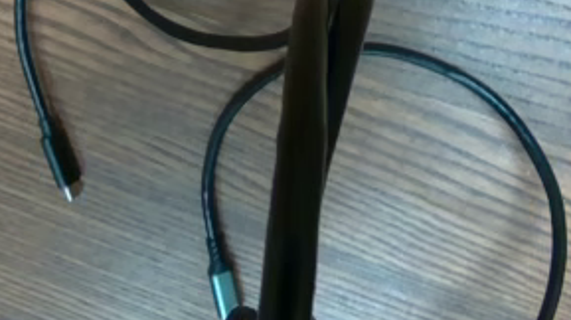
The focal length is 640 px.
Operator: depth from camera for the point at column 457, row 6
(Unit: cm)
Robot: about 23.7 centimeters
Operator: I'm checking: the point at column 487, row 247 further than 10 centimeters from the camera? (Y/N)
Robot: Y
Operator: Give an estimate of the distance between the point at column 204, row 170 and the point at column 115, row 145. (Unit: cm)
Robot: about 4.0 centimeters
